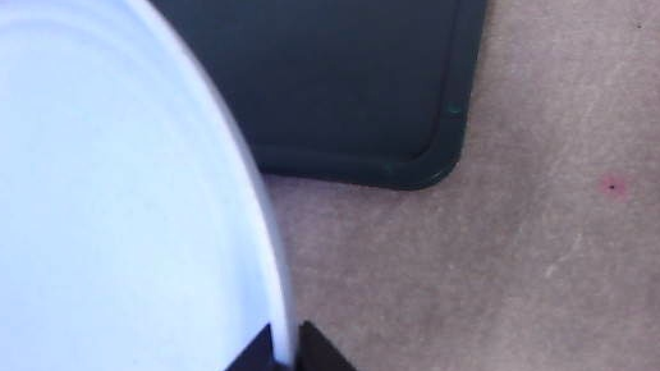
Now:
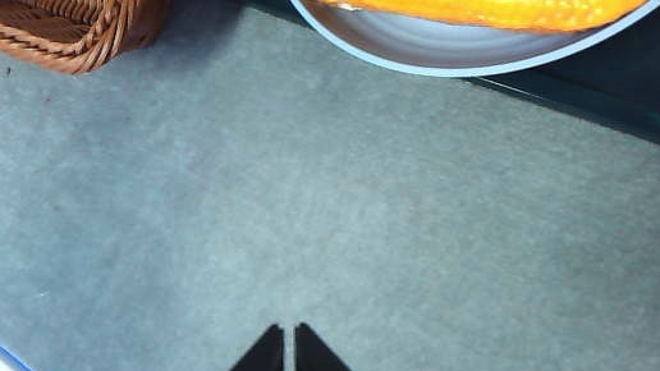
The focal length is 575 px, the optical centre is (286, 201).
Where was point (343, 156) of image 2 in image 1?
hidden
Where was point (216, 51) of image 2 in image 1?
hidden
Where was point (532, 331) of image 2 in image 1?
out of view
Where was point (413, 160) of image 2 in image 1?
hidden
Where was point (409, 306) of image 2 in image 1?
out of view
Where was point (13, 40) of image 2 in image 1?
out of view
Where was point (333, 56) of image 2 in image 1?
hidden
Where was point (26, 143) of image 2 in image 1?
out of view
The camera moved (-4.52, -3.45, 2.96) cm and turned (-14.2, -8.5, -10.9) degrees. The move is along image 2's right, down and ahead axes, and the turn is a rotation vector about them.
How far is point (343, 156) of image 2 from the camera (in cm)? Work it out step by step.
Match in image 1: hidden, so can't triangulate
Depth: about 27.2 cm
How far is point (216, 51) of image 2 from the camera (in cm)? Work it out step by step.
Match in image 1: hidden, so can't triangulate
Depth: about 30.8 cm
